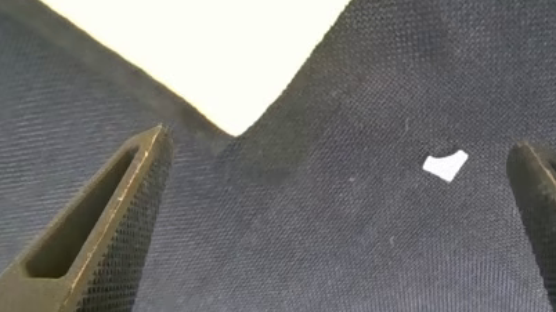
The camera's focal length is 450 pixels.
Question: Distance of the spot at pixel 210,167 from the lens? (in cm) Roughly is fine. Say it as you would aloud.
Answer: Sixteen centimetres

Question: Measure how far the spot at pixel 90,213 and the spot at pixel 210,167 are from each other. (in cm) Roughly is fine. Say it as you would aloud.
Answer: Seven centimetres

Question: Can you measure the spot at pixel 306,106 to the spot at pixel 414,149? (in cm) Roughly is fine. Say it as you would aloud.
Answer: Four centimetres

